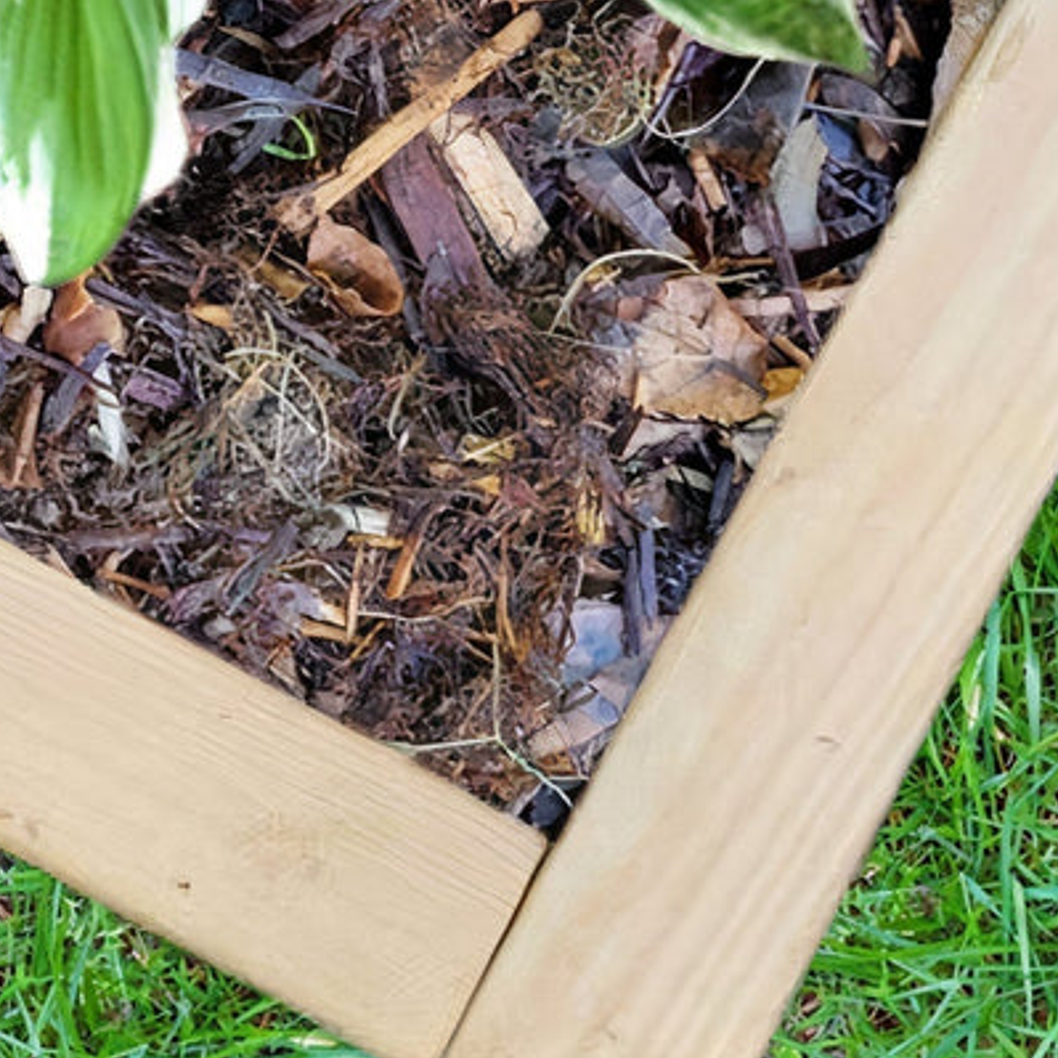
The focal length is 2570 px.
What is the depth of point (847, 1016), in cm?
65.9
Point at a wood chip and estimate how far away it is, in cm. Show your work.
Pixel: (409, 123)
Endpoints: (287, 226), (539, 17)
Apparent span = sqrt((539 - 287)^2 + (226 - 17)^2) = 327 px
Actual span ≈ 6.6 cm
Depth = focal length * actual span / apparent span = 2570 * 6.6 / 327 = 51.9 cm
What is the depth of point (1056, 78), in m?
0.455
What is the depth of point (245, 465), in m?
0.524
